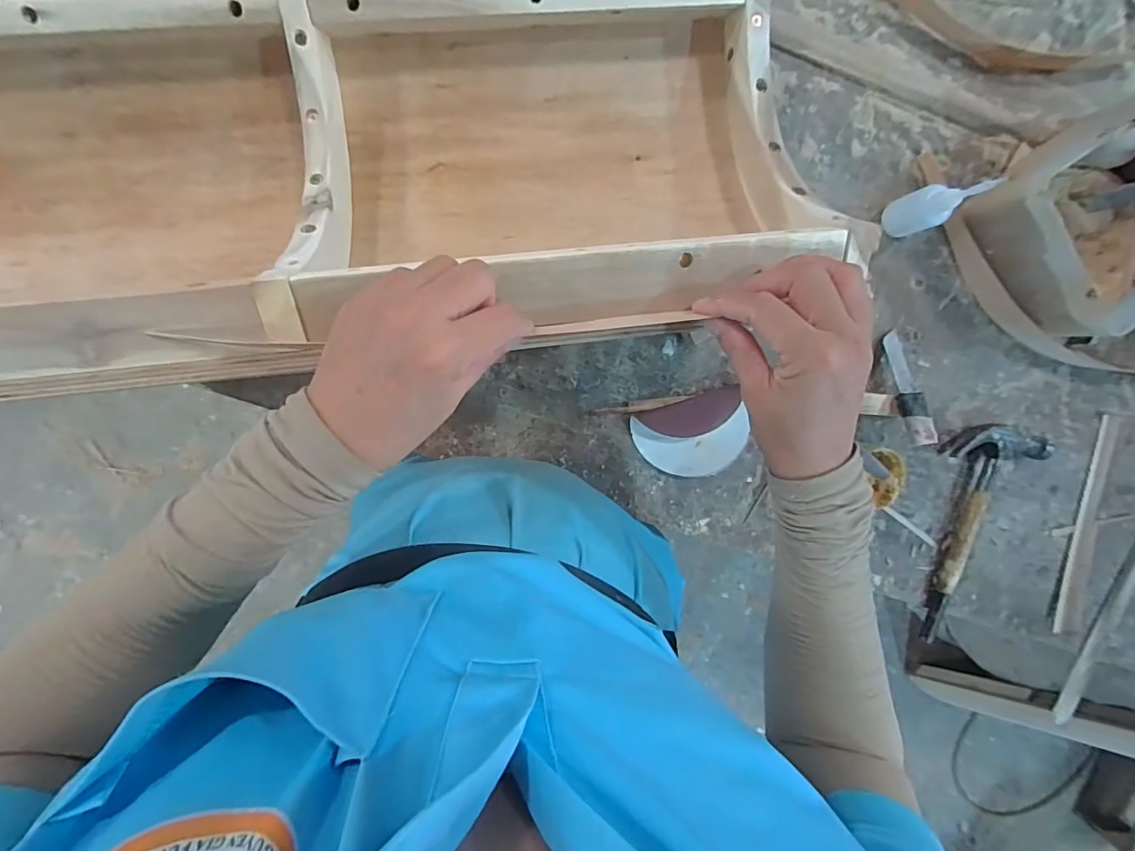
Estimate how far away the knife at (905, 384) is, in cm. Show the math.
Edge pixels: (886, 334), (926, 446)
Actual span across the line of sight ≈ 11.3 cm
Apparent span = √((926 - 886)² + (446 - 334)²) = 119 px
Focal length ≈ 490 px
Distance from the camera = focal length × actual span / apparent span = 490 × 11.3 / 119 = 46.5 cm
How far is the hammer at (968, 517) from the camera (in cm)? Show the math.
Edge pixels: (1045, 438), (919, 636)
Actual span across the line of sight ≈ 24.1 cm
Apparent span = √((1045 - 919)² + (636 - 438)²) = 235 px
Distance from the camera = focal length × actual span / apparent span = 490 × 24.1 / 235 = 50.3 cm
